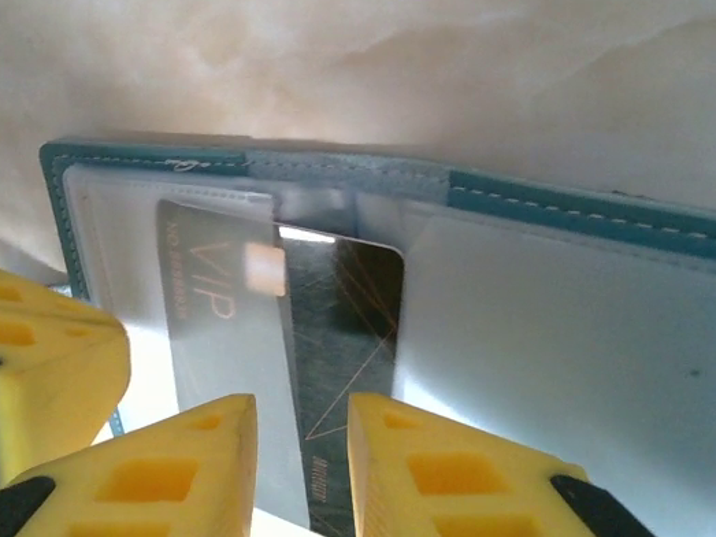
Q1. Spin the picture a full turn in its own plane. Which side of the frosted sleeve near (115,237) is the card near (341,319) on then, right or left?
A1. Right.

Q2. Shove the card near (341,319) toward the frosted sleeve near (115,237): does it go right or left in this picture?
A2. Left.

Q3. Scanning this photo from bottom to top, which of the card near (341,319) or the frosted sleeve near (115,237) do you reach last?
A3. The frosted sleeve.

